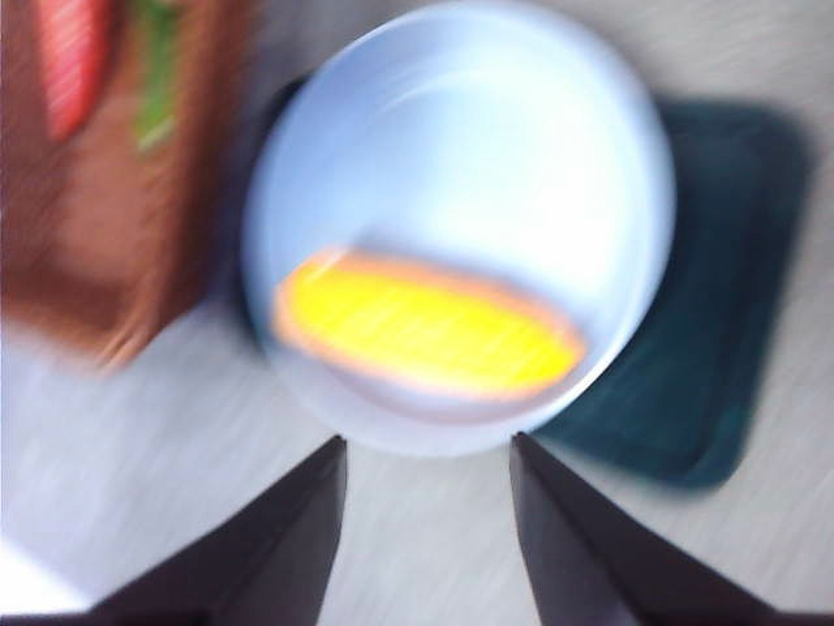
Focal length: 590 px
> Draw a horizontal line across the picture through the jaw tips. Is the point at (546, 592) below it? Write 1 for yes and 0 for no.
1.
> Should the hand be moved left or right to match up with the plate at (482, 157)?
Right, judging by the image.
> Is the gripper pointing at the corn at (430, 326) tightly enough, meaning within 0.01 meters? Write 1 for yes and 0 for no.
0
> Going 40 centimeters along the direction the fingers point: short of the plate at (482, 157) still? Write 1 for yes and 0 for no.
0
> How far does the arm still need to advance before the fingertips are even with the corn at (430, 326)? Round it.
That'd be 12 centimeters.
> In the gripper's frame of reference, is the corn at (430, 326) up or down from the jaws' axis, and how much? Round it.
The gripper should go 2 centimeters down.
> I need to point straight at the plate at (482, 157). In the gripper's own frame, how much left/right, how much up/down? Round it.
It's 3 centimeters right and 4 centimeters up.
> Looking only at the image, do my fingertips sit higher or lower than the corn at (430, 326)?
In the image, the fingertips appear lower than the corn at (430, 326).
